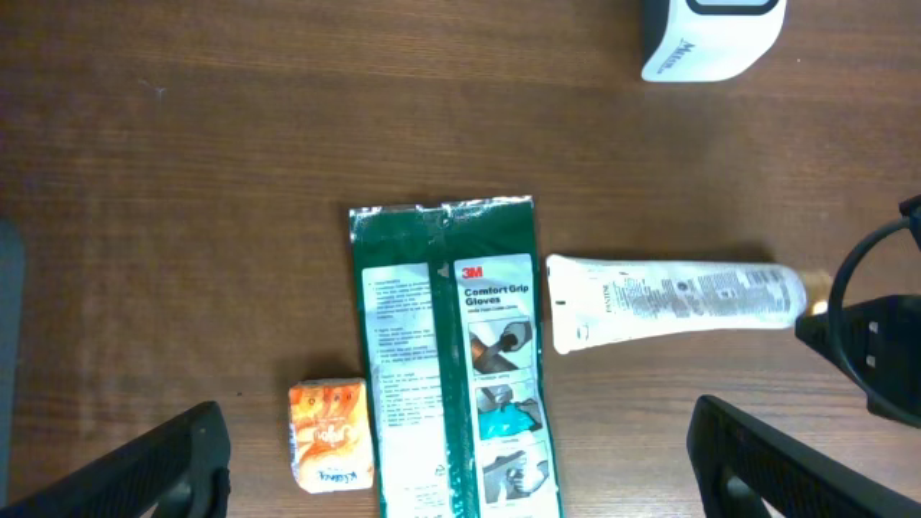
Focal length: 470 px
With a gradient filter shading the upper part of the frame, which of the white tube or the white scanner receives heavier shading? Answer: The white scanner.
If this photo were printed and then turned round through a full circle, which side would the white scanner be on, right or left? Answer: Right.
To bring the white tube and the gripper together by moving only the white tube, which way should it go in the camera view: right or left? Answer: Left.
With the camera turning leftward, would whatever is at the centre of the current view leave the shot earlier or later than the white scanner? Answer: Later.
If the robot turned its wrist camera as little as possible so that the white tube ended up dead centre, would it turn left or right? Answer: Right.
